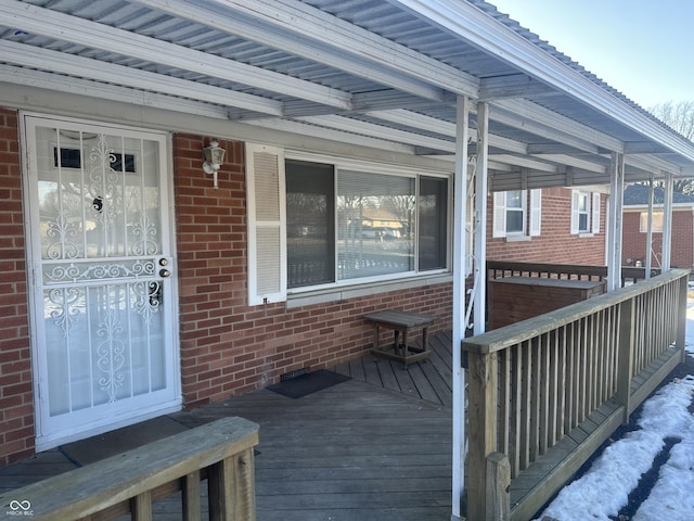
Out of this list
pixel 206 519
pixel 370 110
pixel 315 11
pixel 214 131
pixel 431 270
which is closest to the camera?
pixel 315 11

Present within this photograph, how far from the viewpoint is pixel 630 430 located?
3.98 metres

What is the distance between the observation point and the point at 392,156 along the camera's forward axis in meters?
5.67

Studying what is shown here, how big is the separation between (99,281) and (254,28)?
237cm

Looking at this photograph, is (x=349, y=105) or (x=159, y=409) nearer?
(x=349, y=105)

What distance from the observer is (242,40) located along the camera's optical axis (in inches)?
91.4

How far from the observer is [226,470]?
1563 mm

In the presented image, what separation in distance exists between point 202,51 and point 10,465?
2.71 metres

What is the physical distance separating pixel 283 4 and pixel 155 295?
2.73m

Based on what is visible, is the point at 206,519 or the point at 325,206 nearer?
the point at 206,519

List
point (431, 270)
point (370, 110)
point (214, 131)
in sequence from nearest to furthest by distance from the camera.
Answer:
1. point (370, 110)
2. point (214, 131)
3. point (431, 270)

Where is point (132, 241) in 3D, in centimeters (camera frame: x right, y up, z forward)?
(-157, 14, 374)

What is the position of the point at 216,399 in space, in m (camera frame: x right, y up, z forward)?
(-1.09, -1.16, 4.24)

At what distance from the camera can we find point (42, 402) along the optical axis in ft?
10.8

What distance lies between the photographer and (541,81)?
248cm

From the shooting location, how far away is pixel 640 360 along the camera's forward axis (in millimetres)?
4676

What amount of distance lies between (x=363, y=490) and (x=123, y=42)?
259 cm

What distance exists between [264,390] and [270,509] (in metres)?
1.88

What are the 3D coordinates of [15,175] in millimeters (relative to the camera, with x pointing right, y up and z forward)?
(-2008, 516, 3096)

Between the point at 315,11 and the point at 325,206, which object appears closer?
the point at 315,11

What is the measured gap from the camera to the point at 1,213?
9.99 feet

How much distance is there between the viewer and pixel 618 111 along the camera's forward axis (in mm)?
3375

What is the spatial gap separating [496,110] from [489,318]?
4182 mm
